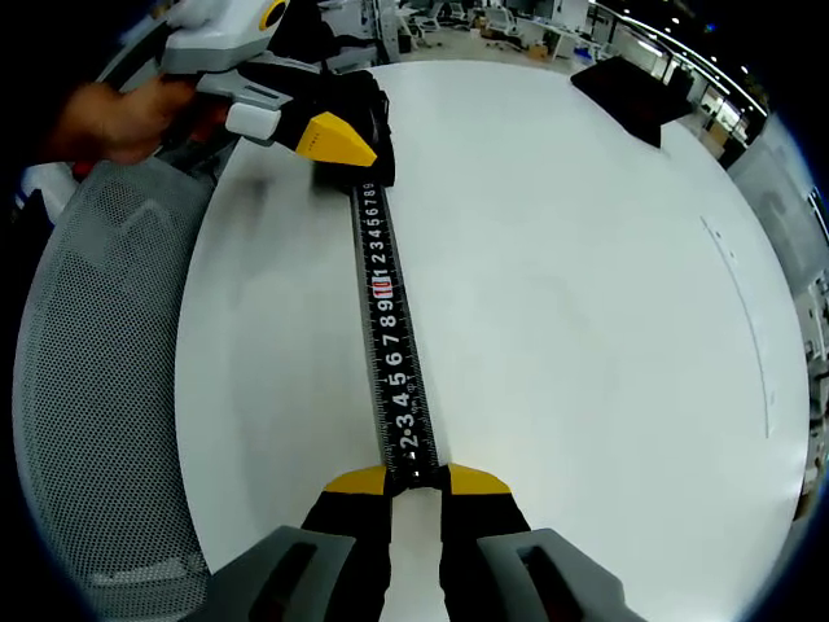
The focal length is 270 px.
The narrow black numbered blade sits 11.4 cm from the camera.
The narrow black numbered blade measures 2.2 cm across.
